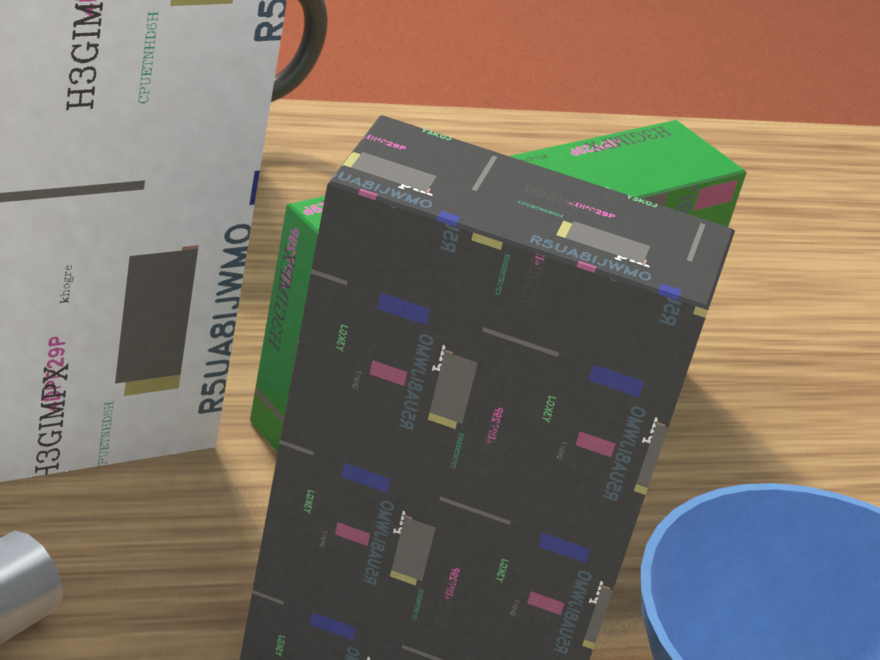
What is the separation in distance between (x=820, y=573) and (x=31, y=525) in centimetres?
25.5

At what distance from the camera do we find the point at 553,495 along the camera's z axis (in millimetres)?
464

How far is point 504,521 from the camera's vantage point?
0.47 m

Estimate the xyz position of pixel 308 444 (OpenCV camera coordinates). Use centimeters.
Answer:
(-3.5, 3.0, 47.9)

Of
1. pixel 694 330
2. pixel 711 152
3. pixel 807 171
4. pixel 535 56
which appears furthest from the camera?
pixel 535 56

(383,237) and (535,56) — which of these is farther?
(535,56)

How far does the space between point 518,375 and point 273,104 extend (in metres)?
0.40

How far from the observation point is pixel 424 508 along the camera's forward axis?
478 millimetres

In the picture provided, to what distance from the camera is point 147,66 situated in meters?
0.52

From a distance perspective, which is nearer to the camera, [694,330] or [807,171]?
[694,330]

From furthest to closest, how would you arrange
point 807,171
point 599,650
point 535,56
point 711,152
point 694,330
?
point 535,56
point 807,171
point 711,152
point 599,650
point 694,330

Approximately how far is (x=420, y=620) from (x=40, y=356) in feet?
0.50

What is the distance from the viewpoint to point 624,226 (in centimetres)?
44.5

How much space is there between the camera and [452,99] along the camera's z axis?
2.29 meters

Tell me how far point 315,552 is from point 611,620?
132 millimetres

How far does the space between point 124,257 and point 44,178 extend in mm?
41

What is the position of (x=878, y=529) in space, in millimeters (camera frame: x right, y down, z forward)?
(142, 65, 592)

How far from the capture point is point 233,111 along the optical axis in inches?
21.24

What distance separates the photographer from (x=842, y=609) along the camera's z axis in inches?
23.41

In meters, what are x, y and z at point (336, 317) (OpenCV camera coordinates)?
(-0.026, -0.003, 0.455)

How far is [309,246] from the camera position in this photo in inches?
22.80

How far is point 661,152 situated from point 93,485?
9.23 inches
